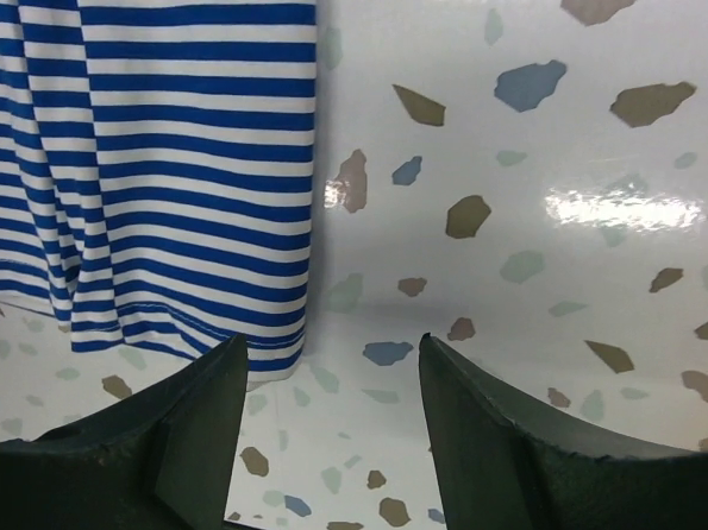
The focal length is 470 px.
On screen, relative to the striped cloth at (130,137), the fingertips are lower.
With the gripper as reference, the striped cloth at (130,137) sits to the left.
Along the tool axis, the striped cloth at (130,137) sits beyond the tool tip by 0.06 m.
